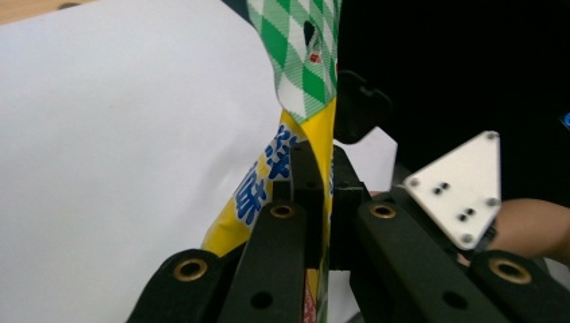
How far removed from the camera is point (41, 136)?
0.26 m

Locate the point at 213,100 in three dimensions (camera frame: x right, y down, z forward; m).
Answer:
(-0.097, -0.083, 0.394)

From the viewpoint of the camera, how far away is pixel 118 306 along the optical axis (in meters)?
0.23

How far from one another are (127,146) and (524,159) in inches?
64.15

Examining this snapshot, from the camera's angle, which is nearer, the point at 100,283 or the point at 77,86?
the point at 100,283

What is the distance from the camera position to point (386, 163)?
529mm

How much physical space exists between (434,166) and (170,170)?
249 millimetres

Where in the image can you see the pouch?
(303, 74)

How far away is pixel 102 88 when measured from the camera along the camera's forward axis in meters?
0.32

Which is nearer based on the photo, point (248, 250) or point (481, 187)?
point (248, 250)

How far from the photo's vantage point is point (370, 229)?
0.220 feet

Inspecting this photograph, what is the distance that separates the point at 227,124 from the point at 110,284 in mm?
222

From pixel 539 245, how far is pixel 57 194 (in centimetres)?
49.9

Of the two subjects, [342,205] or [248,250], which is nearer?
[248,250]

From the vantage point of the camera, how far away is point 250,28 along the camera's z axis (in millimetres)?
535

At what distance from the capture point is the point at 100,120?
296 mm

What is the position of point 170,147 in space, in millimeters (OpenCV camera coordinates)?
(-127, -16, 322)

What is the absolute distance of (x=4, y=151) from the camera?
0.24 metres
